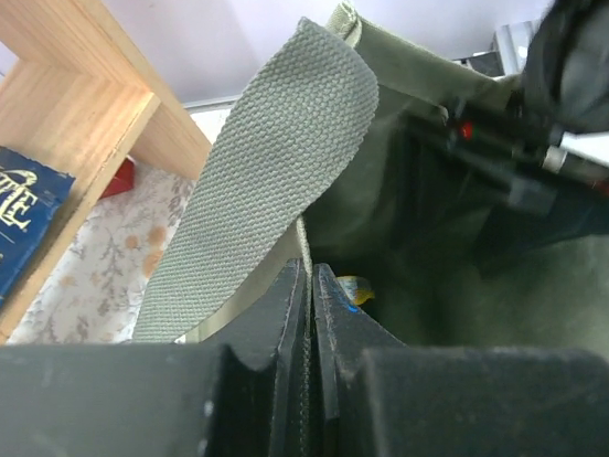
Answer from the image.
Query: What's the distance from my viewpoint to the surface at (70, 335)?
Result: 56.8 cm.
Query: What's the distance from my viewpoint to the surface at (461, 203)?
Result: 21.5 cm.
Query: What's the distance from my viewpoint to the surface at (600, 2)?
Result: 18.0 cm.
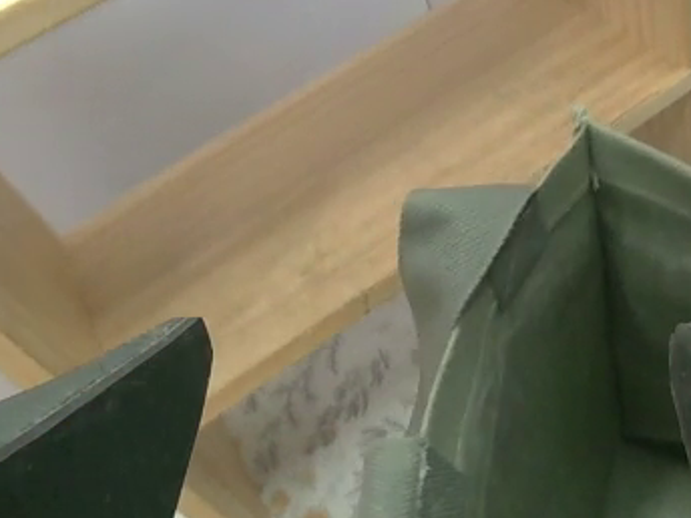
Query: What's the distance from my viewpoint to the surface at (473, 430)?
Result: 28.7 cm.
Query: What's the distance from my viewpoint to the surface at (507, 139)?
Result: 45.8 cm.
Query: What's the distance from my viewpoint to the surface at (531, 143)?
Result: 45.0 cm.
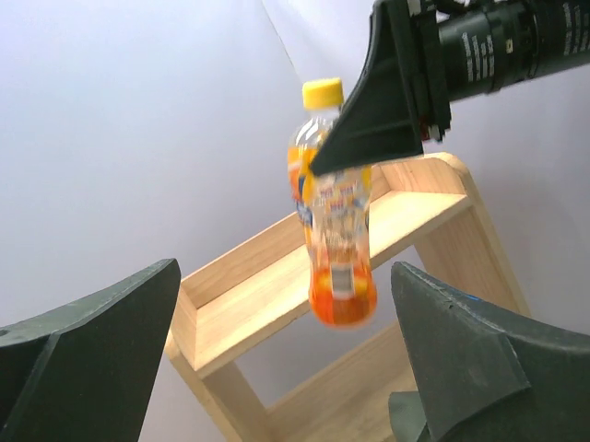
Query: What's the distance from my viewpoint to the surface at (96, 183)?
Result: 61.2 cm.
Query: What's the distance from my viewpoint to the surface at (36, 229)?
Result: 57.1 cm.
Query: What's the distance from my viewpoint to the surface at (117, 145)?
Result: 63.0 cm.
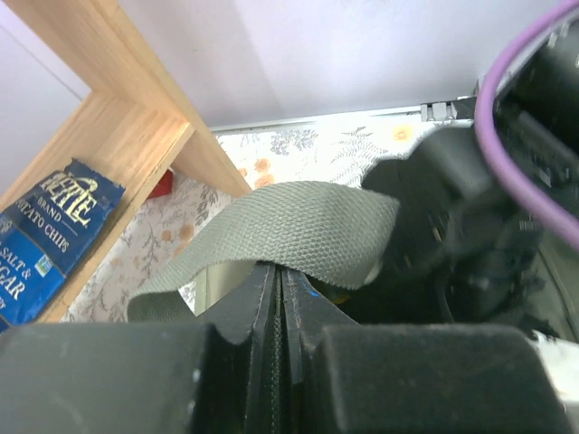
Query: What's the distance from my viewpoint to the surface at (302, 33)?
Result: 52.5 cm.
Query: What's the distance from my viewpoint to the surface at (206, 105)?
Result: 69.7 cm.
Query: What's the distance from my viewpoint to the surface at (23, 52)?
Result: 61.2 cm.
